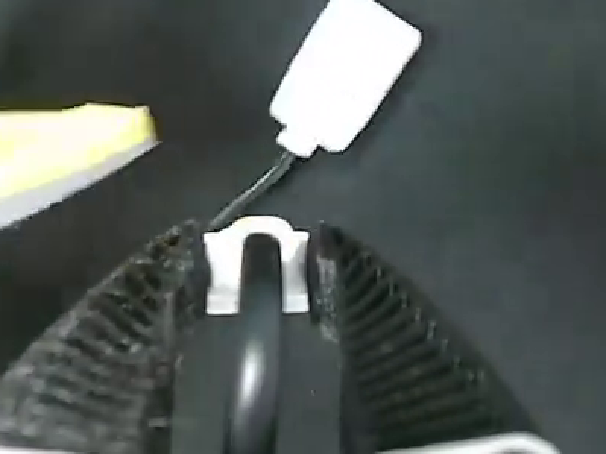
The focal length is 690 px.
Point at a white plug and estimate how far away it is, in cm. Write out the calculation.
Location: (357, 47)
Edges: (288, 151), (383, 8)
Span in the image = sqrt((383 - 288)^2 + (151 - 8)^2) = 172 px
True span: about 5.8 cm
Depth = focal length * true span / span in the image = 690 * 5.8 / 172 = 23.3 cm
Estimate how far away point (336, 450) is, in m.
0.275
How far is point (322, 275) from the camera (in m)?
0.123
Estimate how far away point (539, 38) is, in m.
0.244
